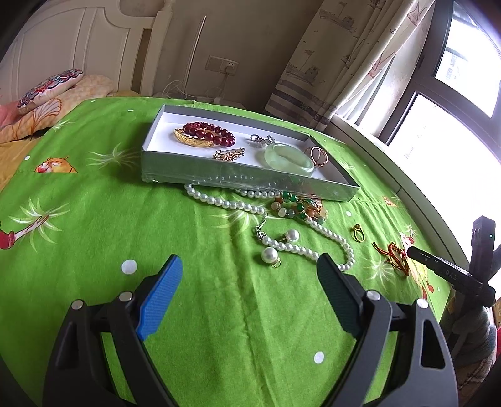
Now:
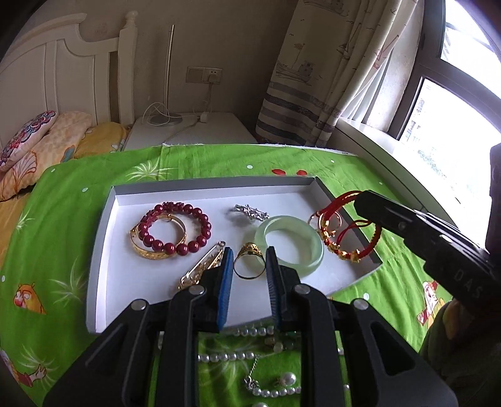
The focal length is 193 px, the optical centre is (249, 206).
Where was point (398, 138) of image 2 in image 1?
[387, 144]
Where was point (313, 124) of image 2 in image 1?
[312, 117]
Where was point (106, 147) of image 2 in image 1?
hidden
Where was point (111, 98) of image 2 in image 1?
[136, 70]
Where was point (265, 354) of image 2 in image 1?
[272, 216]
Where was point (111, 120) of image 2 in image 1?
[132, 89]
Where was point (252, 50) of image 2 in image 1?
[267, 51]
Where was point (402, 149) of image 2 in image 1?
[389, 150]
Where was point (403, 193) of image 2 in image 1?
[383, 176]
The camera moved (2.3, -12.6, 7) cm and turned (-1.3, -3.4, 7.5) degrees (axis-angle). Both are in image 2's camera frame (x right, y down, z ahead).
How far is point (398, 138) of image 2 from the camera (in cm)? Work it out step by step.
Same point in image 1: (387, 144)
Lens distortion: too large to triangulate
Estimated depth: about 69.2 cm
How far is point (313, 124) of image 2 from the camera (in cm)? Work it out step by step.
Same point in image 1: (312, 117)
Lens distortion: too large to triangulate
Estimated depth: about 67.6 cm
